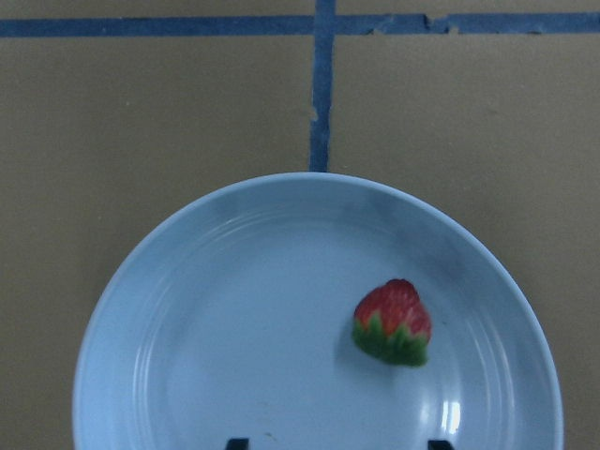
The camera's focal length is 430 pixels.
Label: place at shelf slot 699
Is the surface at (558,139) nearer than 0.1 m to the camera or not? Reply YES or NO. NO
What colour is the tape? The tape is blue.
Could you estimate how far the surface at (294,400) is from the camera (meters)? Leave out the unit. 0.199
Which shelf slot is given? The label gives shelf slot 699.
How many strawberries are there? There is one strawberry.
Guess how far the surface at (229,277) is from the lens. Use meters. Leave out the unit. 0.202
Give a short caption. A strawberry sits on a plate on a surface marked with tape.
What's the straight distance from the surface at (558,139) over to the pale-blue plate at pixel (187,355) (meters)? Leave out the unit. 0.197
